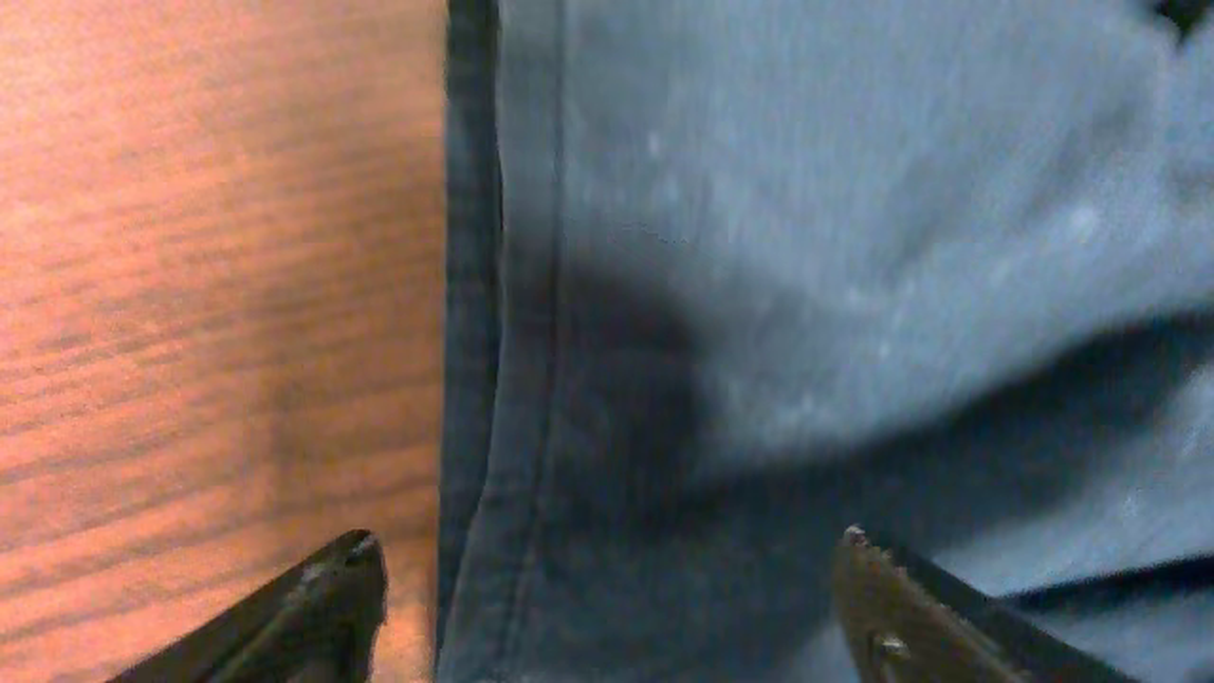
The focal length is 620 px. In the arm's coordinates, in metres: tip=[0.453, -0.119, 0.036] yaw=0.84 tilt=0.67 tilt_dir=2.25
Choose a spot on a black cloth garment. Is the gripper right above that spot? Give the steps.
Black cloth garment: pixel (831, 217)
Going straight down, the gripper lands at: (585, 536)
Gap right in the image ≈ 0.056 m
Gap up in the image ≈ 0.072 m
Image right, in the arm's axes = (cos(yaw), sin(yaw)) = (cos(0.84), sin(0.84)) = (0.667, 0.745)
Image up, in the arm's axes = (-sin(yaw), cos(yaw)) = (-0.745, 0.667)
Move = gap right * image right + gap up * image up = 0.056 * (0.667, 0.745) + 0.072 * (-0.745, 0.667) = (-0.016, 0.090) m
New position = tip + move = (0.453, -0.119) + (-0.016, 0.090) = (0.437, -0.029) m
Distance to move = sqrt((-0.016)^2 + 0.090^2) = 0.091 m
Lined up (within 0.02 m)? 0.091 >= 0.02, so no
